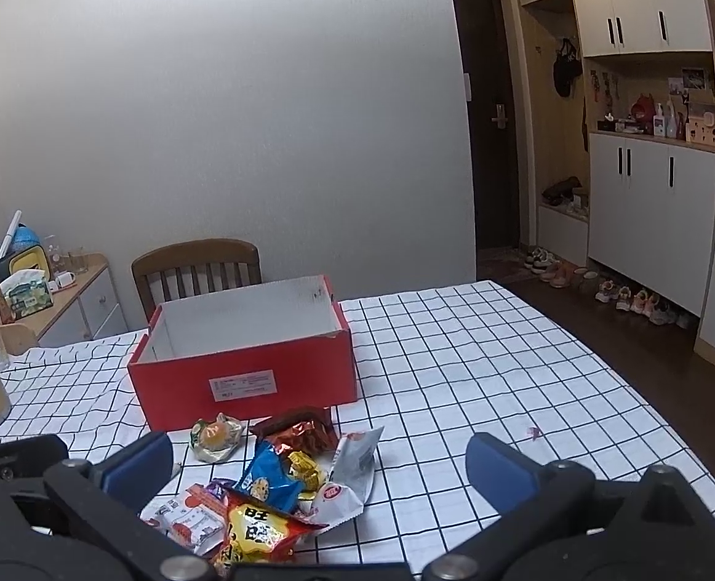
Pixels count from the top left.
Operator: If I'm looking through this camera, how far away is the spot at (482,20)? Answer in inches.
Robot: About 109.7 inches.
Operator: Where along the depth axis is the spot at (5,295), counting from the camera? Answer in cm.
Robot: About 91.5 centimeters.
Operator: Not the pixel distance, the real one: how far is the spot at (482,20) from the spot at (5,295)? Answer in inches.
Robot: About 127.4 inches.
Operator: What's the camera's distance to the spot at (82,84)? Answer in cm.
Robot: About 115.9 centimeters.
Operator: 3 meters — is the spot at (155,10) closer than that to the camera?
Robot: Yes.
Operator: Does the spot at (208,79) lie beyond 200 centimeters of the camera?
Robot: No.
